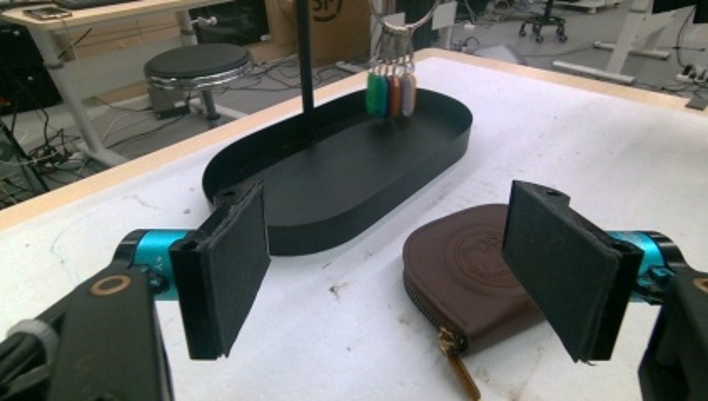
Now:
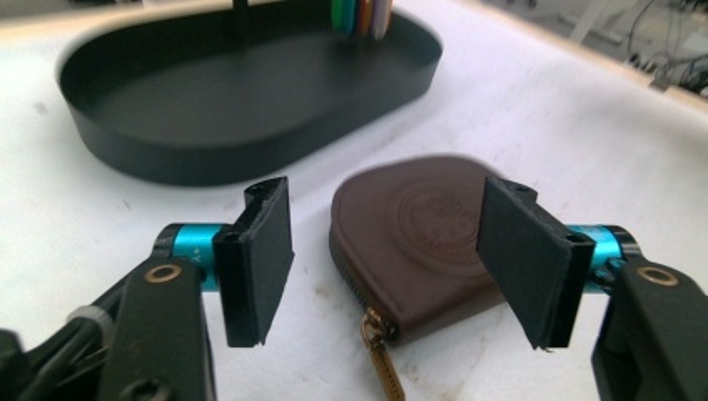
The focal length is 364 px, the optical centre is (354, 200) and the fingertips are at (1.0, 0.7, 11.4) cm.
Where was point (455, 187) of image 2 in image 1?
[497, 229]
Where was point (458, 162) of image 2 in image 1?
[499, 208]
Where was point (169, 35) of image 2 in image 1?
[263, 144]
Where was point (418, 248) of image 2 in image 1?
[473, 278]
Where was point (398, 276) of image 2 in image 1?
[460, 301]
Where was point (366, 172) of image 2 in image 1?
[425, 227]
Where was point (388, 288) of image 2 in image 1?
[454, 310]
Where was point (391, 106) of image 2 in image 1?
[438, 170]
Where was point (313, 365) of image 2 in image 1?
[406, 374]
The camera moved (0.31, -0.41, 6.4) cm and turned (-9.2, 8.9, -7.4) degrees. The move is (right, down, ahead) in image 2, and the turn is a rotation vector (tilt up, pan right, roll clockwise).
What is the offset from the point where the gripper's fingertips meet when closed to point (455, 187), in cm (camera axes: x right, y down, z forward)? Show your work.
Match in image 1: (497, 229)
Lens distortion: small
Without the rotation = (497, 229) rotated by (9.2, -8.9, 7.4) degrees = (434, 184)
Parallax in x = 434 - 455 = -21 px
Pixels from centre = 434 - 354 = 80 px
Depth = (focal length * move right - pixels from centre * move ahead) / parallax = (364 * 0.31 - 80 * 6.4) / (-21) = (112.84 - 512) / (-21) = -399.16 / (-21) = 19.0 cm
Right of the camera = (x - centre x) * depth / focal length = (455 - 354) * 19.0 / 364 = 5.3 cm
Down from the camera = (y - centre y) * depth / focal length = (187 - 200) * 19.0 / 364 = -0.7 cm
From the fingertips = (right, down, depth) - fingertips = (5.3, -0.7, 19.0) - (1.0, 0.7, 11.4) = (4.3, -1.4, 7.6) cm
Between the fingers? no
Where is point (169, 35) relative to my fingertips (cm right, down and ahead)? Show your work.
Match in image 1: (263, 144)
Lens distortion: small
Without the rotation = (263, 144) rotated by (9.2, -8.9, 7.4) degrees = (208, 61)
Parallax in x = 208 - 169 = 39 px
Pixels from centre = 208 - 354 = -146 px
Depth = (focal length * move right - pixels from centre * move ahead) / parallax = (364 * 0.31 - (-146) * 6.4) / 39 = (112.84 - (-934.4)) / 39 = 1047.24 / 39 = 26.9 cm
Right of the camera ≈ -13.8 cm
Down from the camera ≈ -12.3 cm
From the fingertips = (right, down, depth) - fingertips = (-13.8, -12.3, 26.9) - (1.0, 0.7, 11.4) = (-14.8, -13.0, 15.5) cm
Between the fingers? no
